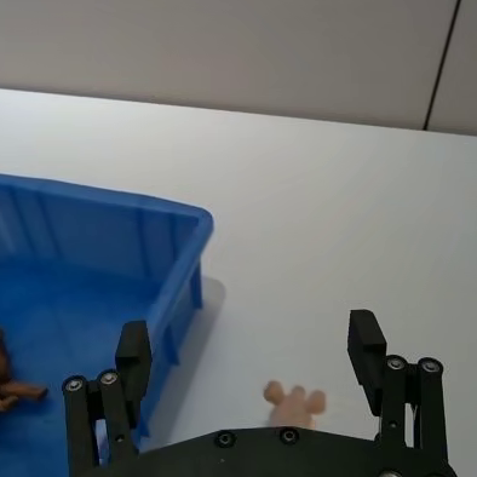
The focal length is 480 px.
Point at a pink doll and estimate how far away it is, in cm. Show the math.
Pixel: (294, 400)
Edge pixels: (268, 402), (326, 407)
Size in pixels = √((326 - 268)² + (407 - 402)²) = 58 px
Real size ≈ 3.5 cm
Depth = focal length × real size / size in pixels = 480 × 3.5 / 58 = 29.0 cm
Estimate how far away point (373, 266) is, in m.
0.379
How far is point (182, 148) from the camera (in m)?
0.507
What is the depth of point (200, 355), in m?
0.313
